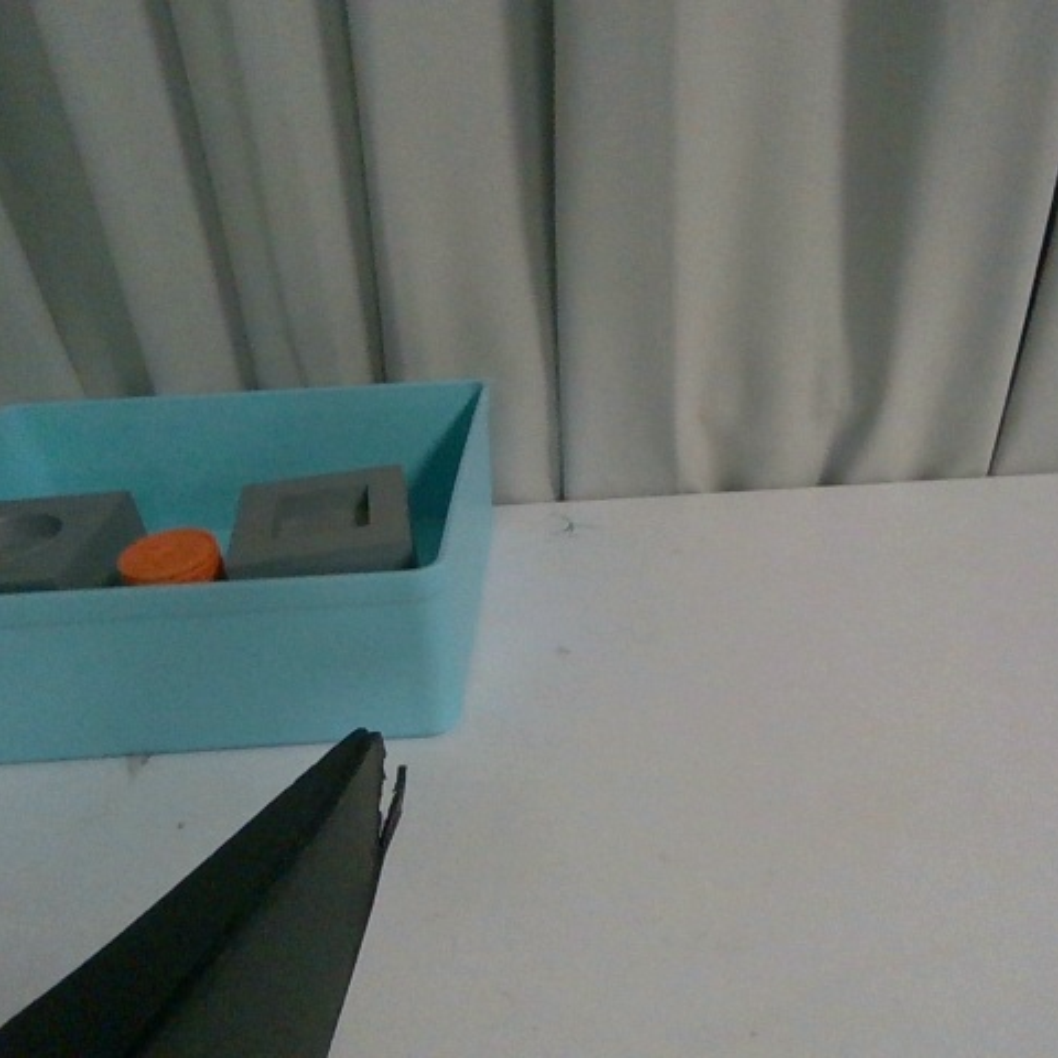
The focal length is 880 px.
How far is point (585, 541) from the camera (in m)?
0.590
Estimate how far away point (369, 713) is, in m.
0.421
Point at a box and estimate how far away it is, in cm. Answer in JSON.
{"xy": [300, 660], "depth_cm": 39.7}
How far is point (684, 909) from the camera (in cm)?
34.9
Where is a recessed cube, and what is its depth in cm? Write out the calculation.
Pixel: (329, 523)
Endpoints: (233, 536), (408, 516)
Apparent size = √((408 - 233)² + (536 - 516)²) = 176 px
Physical size ≈ 8.8 cm
Depth = focal length × physical size / apparent size = 880 × 8.8 / 176 = 44.0 cm
